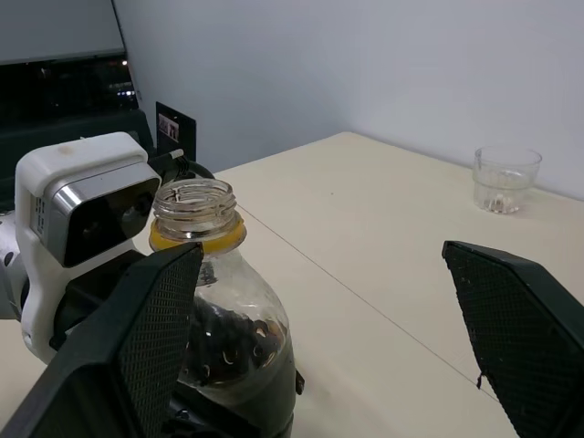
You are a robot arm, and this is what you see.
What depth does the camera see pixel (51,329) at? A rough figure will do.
Maybe 0.15 m.
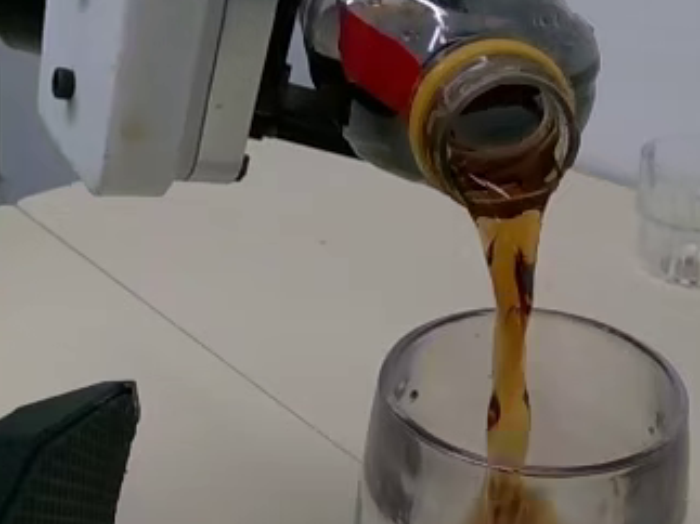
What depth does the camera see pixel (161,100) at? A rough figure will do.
Maybe 0.16 m.
